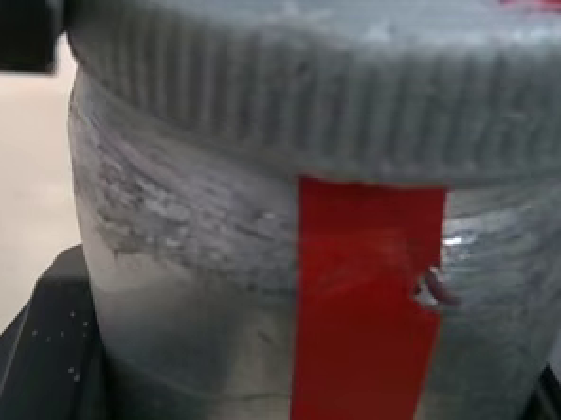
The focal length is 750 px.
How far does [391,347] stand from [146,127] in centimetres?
2.4

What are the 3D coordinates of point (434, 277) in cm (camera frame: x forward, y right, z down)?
(5.4, 1.1, 0.5)

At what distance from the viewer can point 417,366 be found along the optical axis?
56 mm

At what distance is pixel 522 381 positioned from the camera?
6.3 cm

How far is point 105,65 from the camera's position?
0.05 m

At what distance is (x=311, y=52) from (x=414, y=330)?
21 mm

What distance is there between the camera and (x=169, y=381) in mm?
61

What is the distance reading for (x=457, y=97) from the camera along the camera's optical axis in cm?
5.0

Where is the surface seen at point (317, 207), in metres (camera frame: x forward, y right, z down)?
(0.051, 0.002, 0.000)

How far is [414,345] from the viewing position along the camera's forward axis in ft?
0.18

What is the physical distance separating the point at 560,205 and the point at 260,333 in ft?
0.08

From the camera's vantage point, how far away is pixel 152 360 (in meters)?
0.06

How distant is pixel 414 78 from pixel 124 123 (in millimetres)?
21

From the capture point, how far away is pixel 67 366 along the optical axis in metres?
0.06

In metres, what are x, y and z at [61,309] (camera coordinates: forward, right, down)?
(0.070, -0.021, 0.009)

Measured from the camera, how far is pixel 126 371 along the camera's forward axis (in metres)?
0.07

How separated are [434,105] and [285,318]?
1.8cm

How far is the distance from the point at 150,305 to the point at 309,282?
0.53 inches
